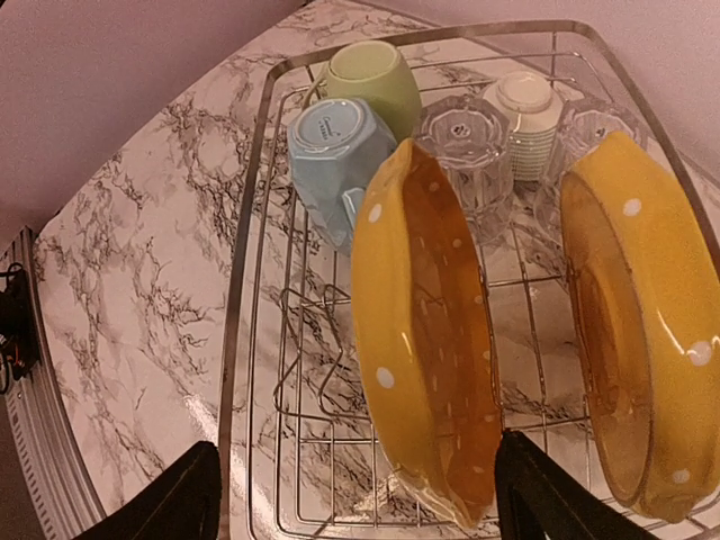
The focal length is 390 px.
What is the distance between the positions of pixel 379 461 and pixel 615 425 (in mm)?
179

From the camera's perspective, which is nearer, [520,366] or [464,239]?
[464,239]

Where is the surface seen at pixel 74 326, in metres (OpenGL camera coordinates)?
(-0.355, -0.077, -0.409)

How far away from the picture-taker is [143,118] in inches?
22.62

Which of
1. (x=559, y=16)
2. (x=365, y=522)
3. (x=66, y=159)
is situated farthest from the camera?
(x=66, y=159)

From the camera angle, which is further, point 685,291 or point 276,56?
point 276,56

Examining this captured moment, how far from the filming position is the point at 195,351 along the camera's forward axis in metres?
0.348

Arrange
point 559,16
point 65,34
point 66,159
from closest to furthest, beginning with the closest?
point 559,16 < point 65,34 < point 66,159

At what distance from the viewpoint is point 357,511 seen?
254 mm

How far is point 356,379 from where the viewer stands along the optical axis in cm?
30.0

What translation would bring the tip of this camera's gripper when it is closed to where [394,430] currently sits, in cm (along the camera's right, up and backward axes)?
(1.2, 0.2, -1.8)

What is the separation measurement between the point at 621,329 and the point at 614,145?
73 mm

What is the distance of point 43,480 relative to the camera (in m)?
0.324

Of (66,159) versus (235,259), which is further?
(66,159)

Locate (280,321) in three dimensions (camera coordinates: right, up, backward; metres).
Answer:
(-0.062, -0.048, -0.339)

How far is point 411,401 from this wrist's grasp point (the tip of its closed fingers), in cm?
2.5

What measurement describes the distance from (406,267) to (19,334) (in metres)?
0.599

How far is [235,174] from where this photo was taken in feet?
1.428

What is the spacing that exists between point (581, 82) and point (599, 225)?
1.144 ft

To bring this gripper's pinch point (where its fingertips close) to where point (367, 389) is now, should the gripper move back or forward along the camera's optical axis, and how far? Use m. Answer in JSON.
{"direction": "forward", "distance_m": 0.025}

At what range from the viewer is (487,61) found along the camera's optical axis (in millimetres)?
418

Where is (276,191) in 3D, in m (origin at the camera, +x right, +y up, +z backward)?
(-0.080, 0.081, -0.406)

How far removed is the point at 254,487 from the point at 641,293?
1.000 ft

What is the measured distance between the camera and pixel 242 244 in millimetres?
374

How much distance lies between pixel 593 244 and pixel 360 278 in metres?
0.113

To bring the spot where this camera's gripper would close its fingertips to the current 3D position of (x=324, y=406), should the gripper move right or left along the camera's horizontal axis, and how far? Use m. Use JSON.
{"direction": "left", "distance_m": 0.022}

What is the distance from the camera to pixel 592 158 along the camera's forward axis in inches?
5.30
